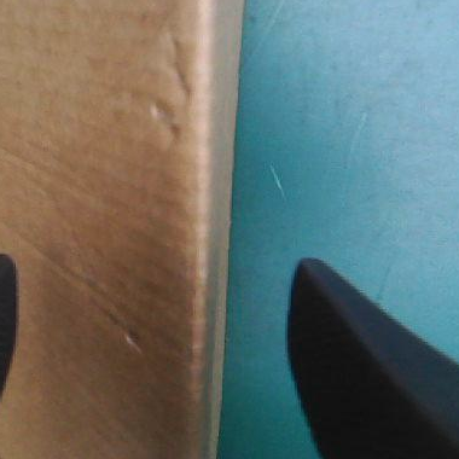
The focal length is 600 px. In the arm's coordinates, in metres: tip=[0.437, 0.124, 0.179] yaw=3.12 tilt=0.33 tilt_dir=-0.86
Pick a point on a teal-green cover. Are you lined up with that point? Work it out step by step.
Teal-green cover: pixel (384, 134)
Where the gripper would land: (207, 205)
Error right in the image ≈ 0.056 m
Error up in the image ≈ 0.027 m
Image right, in the arm's axes = (cos(yaw), sin(yaw)) = (cos(3.12), sin(3.12)) = (-1.000, 0.022)
Image up, in the arm's axes = (-sin(yaw), cos(yaw)) = (-0.022, -1.000)
Move = error right × image right + error up × image up = 0.056 × (-1.000, 0.022) + 0.027 × (-0.022, -1.000) = (-0.057, -0.026) m
New position = tip + move = (0.437, 0.124) + (-0.057, -0.026) = (0.380, 0.098) m
Distance to move = √((-0.057)² + (-0.026)²) = 0.063 m
Lined up (within 0.02 m)? 0.063 ≥ 0.02, so no
